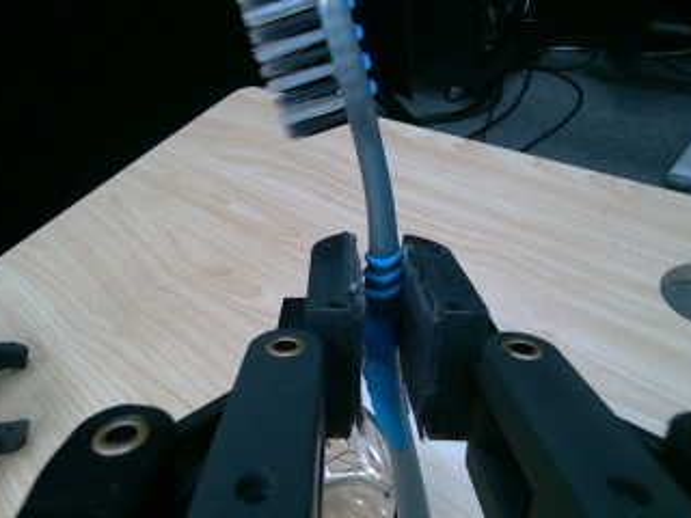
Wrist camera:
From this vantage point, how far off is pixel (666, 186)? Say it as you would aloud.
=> one hundred fifteen centimetres
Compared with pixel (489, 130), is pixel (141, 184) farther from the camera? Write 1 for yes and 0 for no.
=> 0
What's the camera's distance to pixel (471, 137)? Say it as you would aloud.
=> one hundred forty-four centimetres
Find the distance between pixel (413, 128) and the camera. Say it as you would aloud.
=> forty-seven centimetres
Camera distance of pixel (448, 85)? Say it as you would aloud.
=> one hundred sixty-two centimetres
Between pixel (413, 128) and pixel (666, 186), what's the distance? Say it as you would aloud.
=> ninety-nine centimetres
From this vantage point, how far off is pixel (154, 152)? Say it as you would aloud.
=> fifty-five centimetres
